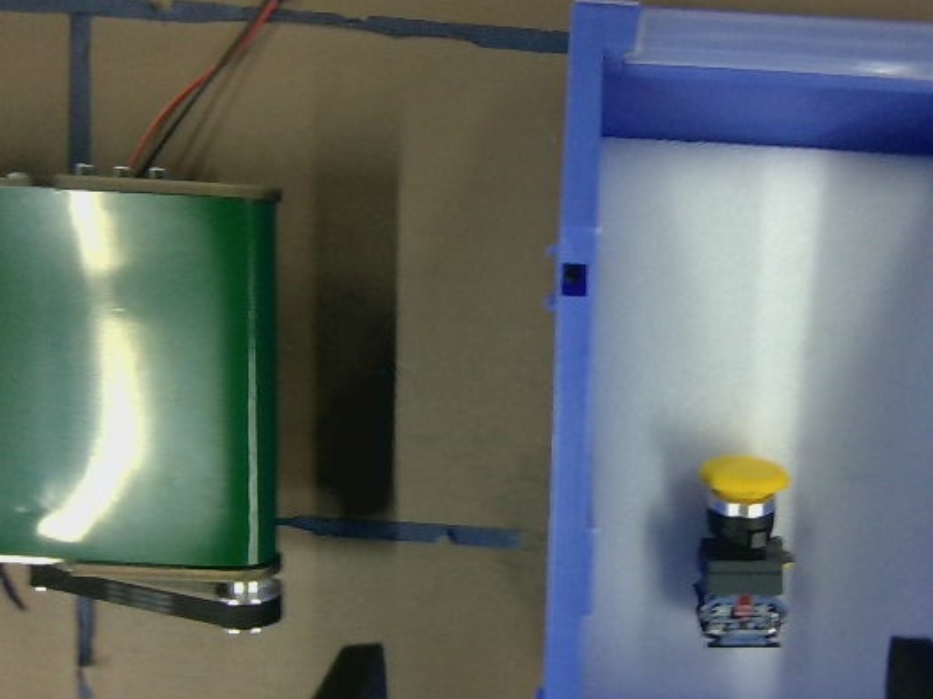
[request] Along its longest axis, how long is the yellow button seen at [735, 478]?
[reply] 3.9 centimetres
